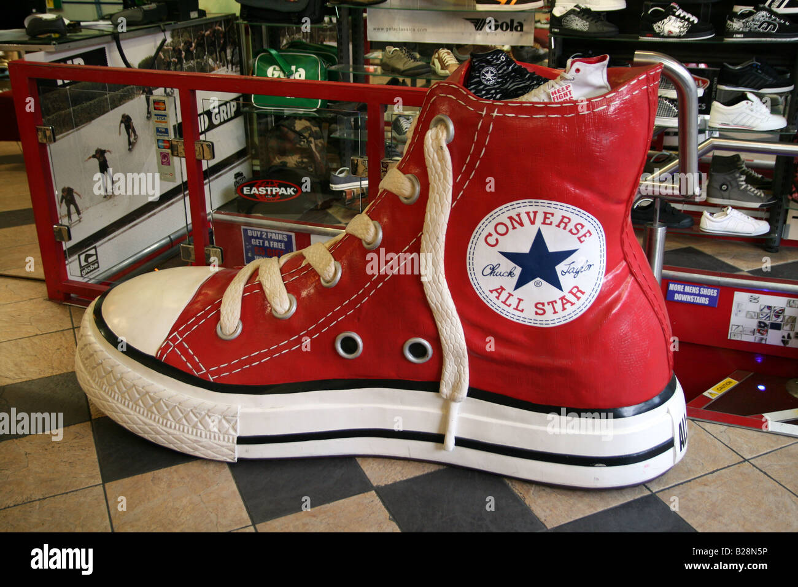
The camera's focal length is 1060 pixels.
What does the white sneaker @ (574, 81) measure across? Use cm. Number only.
9
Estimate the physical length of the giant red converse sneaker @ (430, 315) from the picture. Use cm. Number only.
145
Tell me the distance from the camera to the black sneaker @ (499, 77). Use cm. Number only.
265
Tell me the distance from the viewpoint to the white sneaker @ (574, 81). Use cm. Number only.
254
